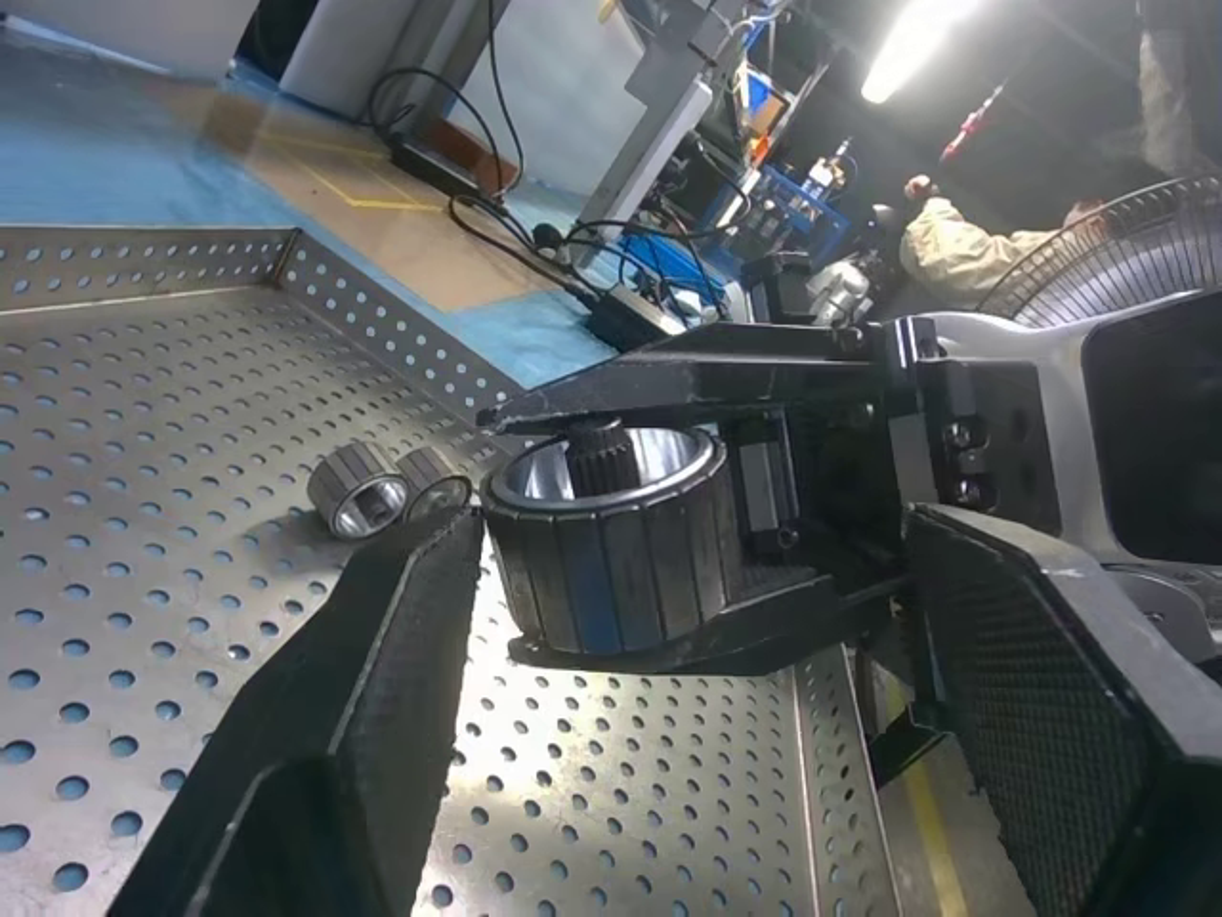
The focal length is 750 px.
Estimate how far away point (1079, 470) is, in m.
0.146
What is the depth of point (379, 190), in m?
0.745
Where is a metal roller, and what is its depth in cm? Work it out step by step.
Pixel: (621, 568)
Edges: (501, 557), (735, 518)
Size in pixels = √((735 - 501)² + (557 - 518)²) = 237 px
Actual size ≈ 3.3 cm
Depth = focal length × actual size / size in pixels = 750 × 3.3 / 237 = 10.4 cm
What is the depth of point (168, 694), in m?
0.197
